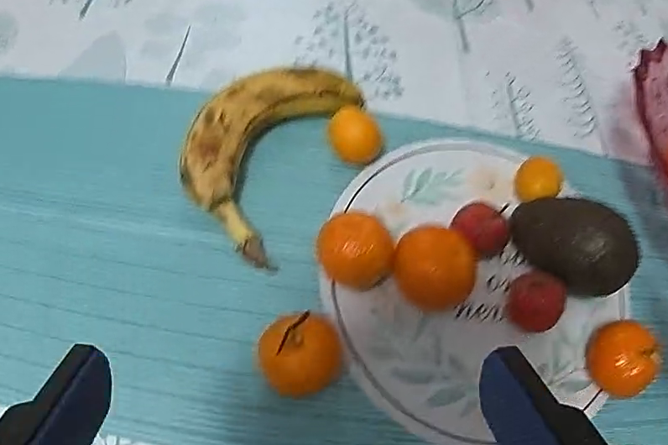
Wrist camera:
Question: To pass between the apple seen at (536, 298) and the small orange seen at (299, 355) without going around either, which side of the apple should the fingers skim past, left or right?
a. right b. left
Answer: b

Question: From the camera's view, which way should the small orange seen at (299, 355) not be slid if it is meant to get closer to the apple sideways: right or left?
a. left b. right
Answer: a

